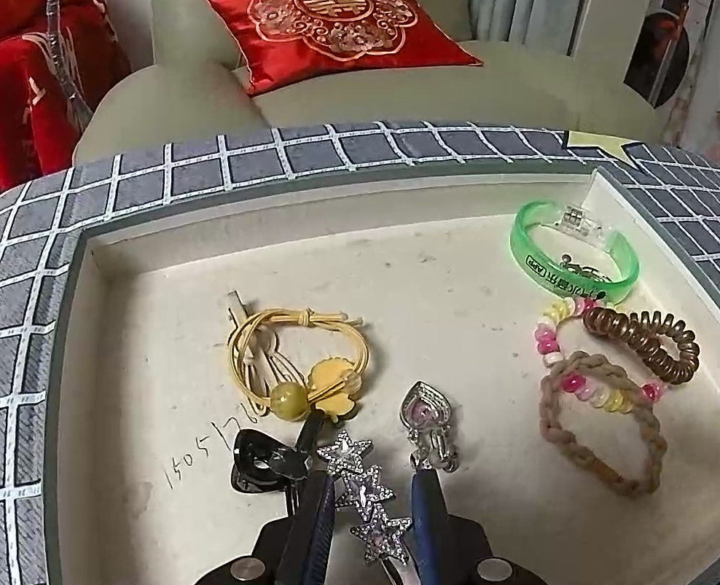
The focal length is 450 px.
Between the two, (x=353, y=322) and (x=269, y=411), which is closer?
(x=269, y=411)

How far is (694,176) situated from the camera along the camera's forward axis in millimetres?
367

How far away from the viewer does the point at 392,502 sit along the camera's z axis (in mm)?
133

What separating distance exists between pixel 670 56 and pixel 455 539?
172.3 cm

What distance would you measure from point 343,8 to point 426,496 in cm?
84.0

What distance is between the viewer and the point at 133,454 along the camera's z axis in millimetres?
140

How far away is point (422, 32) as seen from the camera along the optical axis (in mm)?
743

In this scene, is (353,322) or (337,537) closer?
(337,537)

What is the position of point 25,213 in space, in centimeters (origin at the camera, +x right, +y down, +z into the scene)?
(-22.9, -6.5, 24.6)

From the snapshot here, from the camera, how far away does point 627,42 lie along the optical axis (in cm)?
99.9

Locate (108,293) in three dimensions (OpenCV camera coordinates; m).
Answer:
(-0.119, -0.004, 0.191)

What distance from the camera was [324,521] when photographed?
0.10 metres

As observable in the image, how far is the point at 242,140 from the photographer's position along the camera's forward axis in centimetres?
30.7

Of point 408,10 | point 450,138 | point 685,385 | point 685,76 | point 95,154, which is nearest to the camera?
point 685,385

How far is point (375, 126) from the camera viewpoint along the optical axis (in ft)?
1.08

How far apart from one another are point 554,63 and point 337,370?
3.024 ft

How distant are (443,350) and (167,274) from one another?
133 millimetres

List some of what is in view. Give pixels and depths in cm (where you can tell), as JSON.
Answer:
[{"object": "star hair clip", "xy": [370, 504], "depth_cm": 12.7}, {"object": "heart clip", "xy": [429, 428], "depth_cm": 14.8}, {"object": "yellow hair tie", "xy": [296, 358]}, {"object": "black clip", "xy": [257, 461], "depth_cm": 13.0}]
